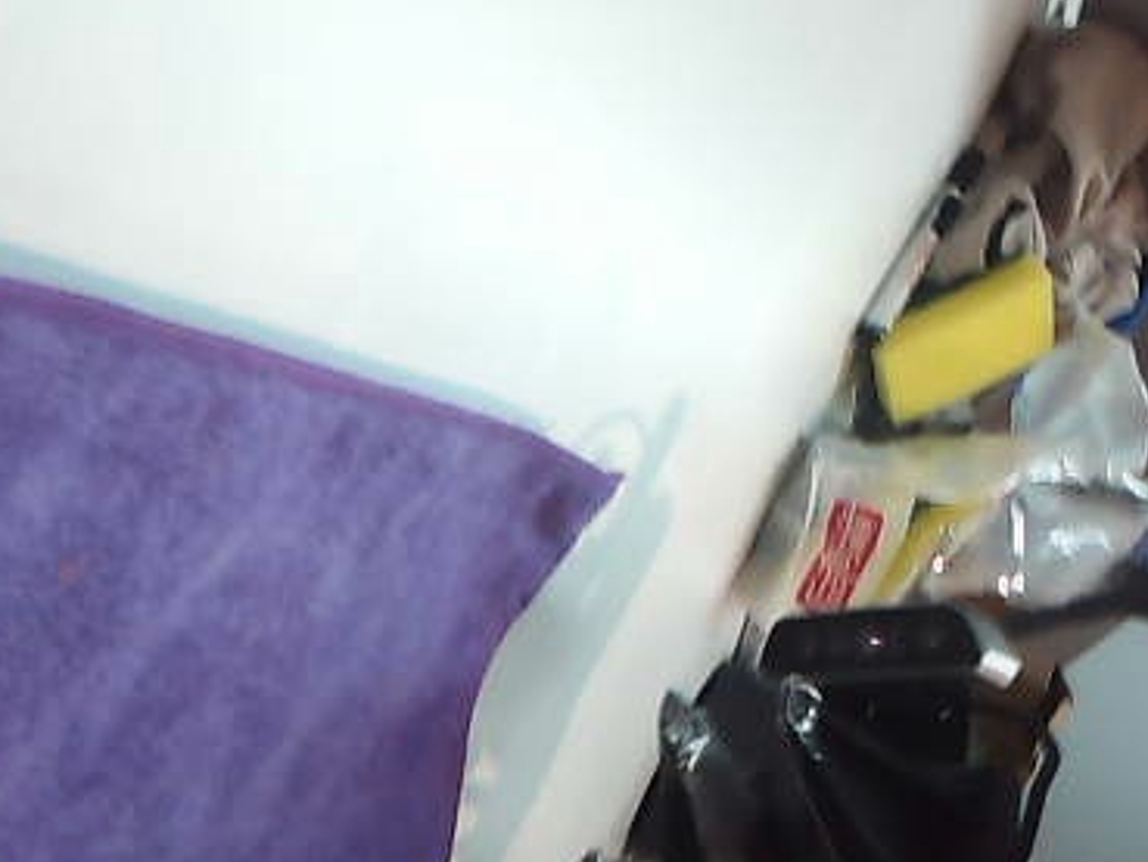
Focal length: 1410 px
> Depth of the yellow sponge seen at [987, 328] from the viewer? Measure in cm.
80.4 cm
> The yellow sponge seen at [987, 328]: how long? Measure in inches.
4.3 in
